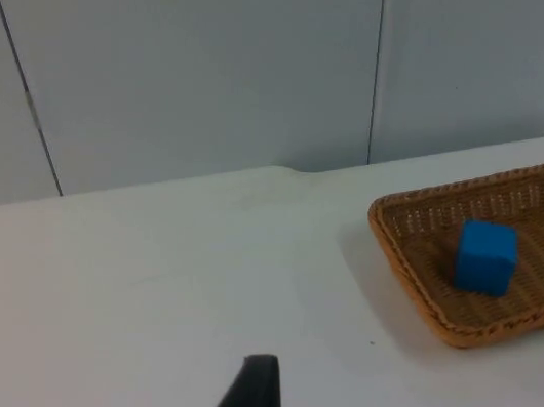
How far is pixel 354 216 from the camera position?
0.747m

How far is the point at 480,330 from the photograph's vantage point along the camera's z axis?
53.5 centimetres

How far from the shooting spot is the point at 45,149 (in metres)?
0.750

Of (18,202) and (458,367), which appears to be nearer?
(458,367)

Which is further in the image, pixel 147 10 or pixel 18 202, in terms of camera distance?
pixel 18 202

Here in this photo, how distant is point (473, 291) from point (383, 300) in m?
0.090

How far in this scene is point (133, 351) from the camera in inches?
23.69

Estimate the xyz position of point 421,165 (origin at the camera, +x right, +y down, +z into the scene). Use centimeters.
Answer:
(19.7, -5.0, 82.5)

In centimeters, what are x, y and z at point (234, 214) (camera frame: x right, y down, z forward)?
(-4.5, 1.4, 75.6)

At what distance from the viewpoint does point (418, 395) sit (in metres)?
0.554

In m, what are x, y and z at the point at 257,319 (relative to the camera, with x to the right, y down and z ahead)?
(-0.015, 0.116, 0.628)

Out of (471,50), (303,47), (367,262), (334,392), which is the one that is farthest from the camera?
(471,50)

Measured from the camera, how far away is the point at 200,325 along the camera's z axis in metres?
0.624

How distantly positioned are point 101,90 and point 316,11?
25.6 centimetres

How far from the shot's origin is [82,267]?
2.275 ft

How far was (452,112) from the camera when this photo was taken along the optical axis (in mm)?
849

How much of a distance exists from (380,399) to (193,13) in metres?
0.436

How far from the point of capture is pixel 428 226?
684 millimetres

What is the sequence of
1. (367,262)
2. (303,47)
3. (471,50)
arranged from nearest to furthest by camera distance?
1. (367,262)
2. (303,47)
3. (471,50)

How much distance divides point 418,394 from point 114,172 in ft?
1.488

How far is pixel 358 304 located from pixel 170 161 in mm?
312

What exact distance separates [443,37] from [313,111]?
0.594ft

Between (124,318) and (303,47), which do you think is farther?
(303,47)
